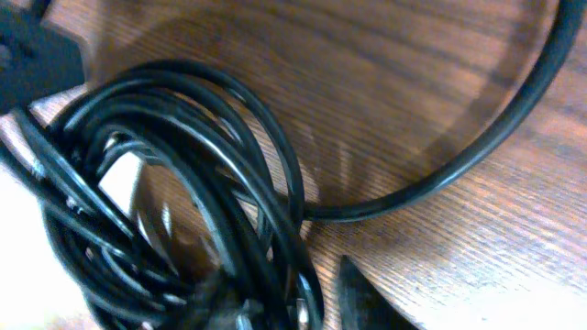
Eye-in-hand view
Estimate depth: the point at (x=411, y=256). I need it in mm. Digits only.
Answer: 103
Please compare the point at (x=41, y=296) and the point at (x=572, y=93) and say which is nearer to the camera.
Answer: point at (x=572, y=93)
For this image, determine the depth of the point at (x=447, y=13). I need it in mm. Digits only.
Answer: 92
